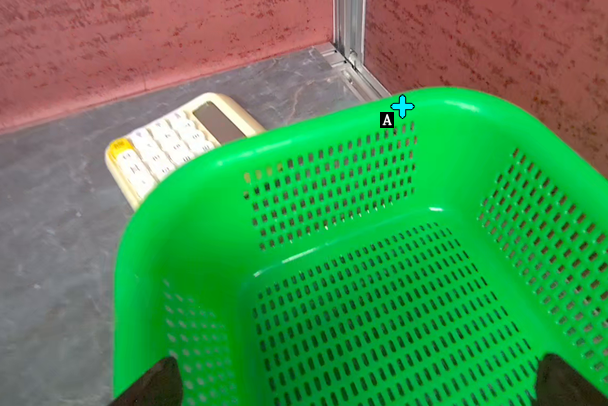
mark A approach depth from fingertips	0.19 m
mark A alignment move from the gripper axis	0.04 m right, then 0.01 m up
